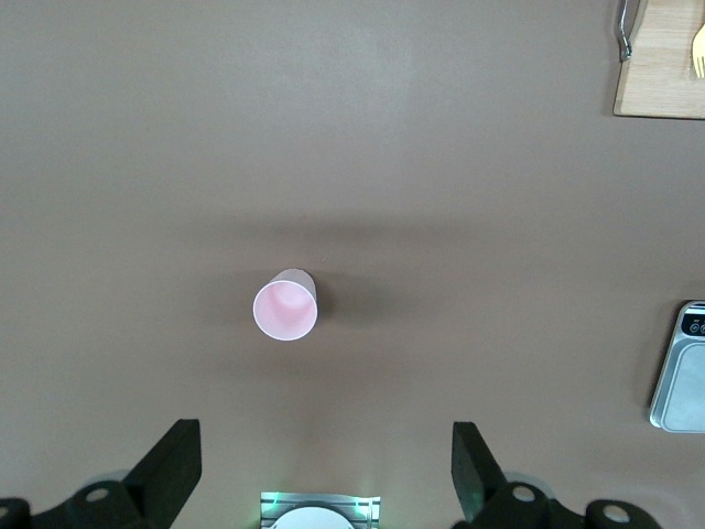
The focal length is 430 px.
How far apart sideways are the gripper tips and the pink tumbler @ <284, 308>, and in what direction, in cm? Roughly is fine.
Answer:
left: 8 cm
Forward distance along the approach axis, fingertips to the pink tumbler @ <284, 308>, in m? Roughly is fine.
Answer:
0.40 m
